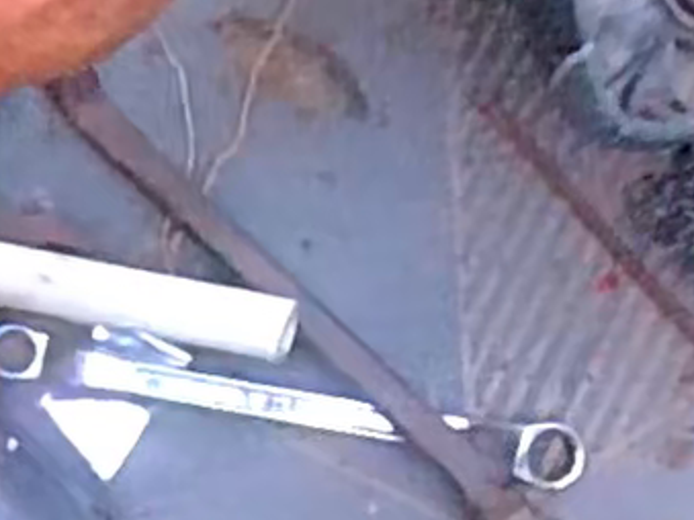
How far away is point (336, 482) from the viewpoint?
0.452 meters

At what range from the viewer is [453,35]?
1.522ft

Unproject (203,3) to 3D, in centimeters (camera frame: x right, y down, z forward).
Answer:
(-4.8, -8.7, 45.9)

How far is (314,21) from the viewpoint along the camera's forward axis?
0.463 metres

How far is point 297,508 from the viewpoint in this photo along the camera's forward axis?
17.78 inches

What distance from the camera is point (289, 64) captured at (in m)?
0.462

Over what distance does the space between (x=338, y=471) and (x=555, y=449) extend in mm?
71

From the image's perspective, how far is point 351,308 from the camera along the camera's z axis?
459 mm

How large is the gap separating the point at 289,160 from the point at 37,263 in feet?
0.303

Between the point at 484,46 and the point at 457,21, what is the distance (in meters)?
0.012

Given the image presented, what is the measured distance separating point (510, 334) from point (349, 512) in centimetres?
8.0

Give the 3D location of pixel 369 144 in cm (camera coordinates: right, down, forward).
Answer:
(0.7, -3.9, 46.1)

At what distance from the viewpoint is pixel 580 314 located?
46.0 cm

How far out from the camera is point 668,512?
45.4cm

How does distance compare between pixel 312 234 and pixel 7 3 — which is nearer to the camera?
pixel 7 3

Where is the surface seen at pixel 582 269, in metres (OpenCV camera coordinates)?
(0.077, 0.003, 0.460)

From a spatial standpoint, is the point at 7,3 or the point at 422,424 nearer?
the point at 7,3

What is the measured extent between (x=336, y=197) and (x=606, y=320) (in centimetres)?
9.8

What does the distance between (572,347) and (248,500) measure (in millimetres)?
119

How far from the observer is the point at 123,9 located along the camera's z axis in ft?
0.900

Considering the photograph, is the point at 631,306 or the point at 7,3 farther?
the point at 631,306
